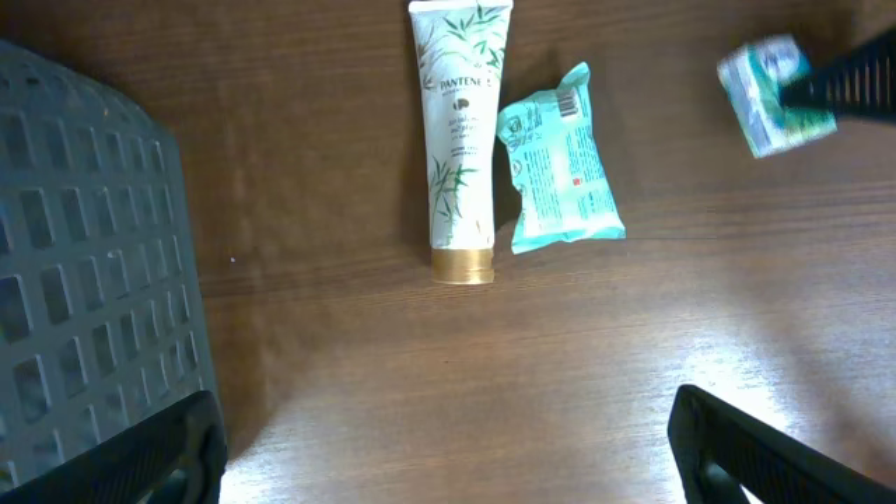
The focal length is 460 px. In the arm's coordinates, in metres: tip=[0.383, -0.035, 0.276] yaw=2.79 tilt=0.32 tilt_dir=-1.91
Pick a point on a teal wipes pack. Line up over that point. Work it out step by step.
Teal wipes pack: at (570, 214)
Where the gripper would land: (449, 256)
Error right in the picture ≈ 0.089 m
Error up in the picture ≈ 0.030 m
Picture right, in the arm's axes = (cos(yaw), sin(yaw)) = (cos(2.79), sin(2.79)) = (-0.939, 0.344)
Picture up, in the arm's axes = (-sin(yaw), cos(yaw)) = (-0.344, -0.939)
Move = error right · picture right + error up · picture up = 0.089 · (-0.939, 0.344) + 0.030 · (-0.344, -0.939) = (-0.094, 0.002) m
Target = tip + move = (0.383, -0.035) + (-0.094, 0.002) = (0.289, -0.033) m
Length of the move = √((-0.094)² + 0.002²) = 0.094 m
Lined up already (within 0.02 m)? 0.094 ≥ 0.02, so no
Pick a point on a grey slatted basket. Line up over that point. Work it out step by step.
Grey slatted basket: at (104, 340)
Where the gripper would land: (449, 256)
Error right in the picture ≈ -0.184 m
Error up in the picture ≈ -0.036 m
Picture right, in the arm's axes = (cos(yaw), sin(yaw)) = (cos(2.79), sin(2.79)) = (-0.939, 0.344)
Picture up, in the arm's axes = (-sin(yaw), cos(yaw)) = (-0.344, -0.939)
Move = error right · picture right + error up · picture up = -0.184 · (-0.939, 0.344) + (-0.036) · (-0.344, -0.939) = (0.185, -0.029) m
Target = tip + move = (0.383, -0.035) + (0.185, -0.029) = (0.568, -0.064) m
Length of the move = √(0.185² + (-0.029)²) = 0.187 m
Lined up already (within 0.02 m)? 0.187 ≥ 0.02, so no
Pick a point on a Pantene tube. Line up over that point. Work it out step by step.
Pantene tube: at (458, 25)
Where the gripper would land: (449, 256)
Error right in the picture ≈ 0.006 m
Error up in the picture ≈ 0.165 m
Picture right, in the arm's axes = (cos(yaw), sin(yaw)) = (cos(2.79), sin(2.79)) = (-0.939, 0.344)
Picture up, in the arm's axes = (-sin(yaw), cos(yaw)) = (-0.344, -0.939)
Move = error right · picture right + error up · picture up = 0.006 · (-0.939, 0.344) + 0.165 · (-0.344, -0.939) = (-0.062, -0.153) m
Target = tip + move = (0.383, -0.035) + (-0.062, -0.153) = (0.321, -0.188) m
Length of the move = √((-0.062)² + (-0.153)²) = 0.165 m
Lined up already (within 0.02 m)? 0.165 ≥ 0.02, so no
